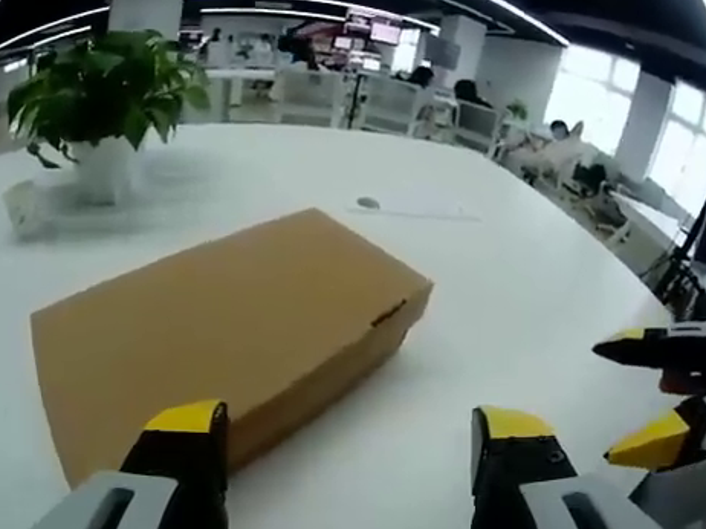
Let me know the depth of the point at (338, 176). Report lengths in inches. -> Approximately 26.4 inches.
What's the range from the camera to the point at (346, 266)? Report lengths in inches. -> Approximately 10.5 inches.
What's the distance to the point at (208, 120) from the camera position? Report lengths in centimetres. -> Approximately 262.4 centimetres.
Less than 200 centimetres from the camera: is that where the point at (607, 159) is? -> No.
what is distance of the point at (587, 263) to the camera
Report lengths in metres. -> Approximately 0.593 metres.
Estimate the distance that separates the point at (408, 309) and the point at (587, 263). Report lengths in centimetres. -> Approximately 59.3 centimetres.
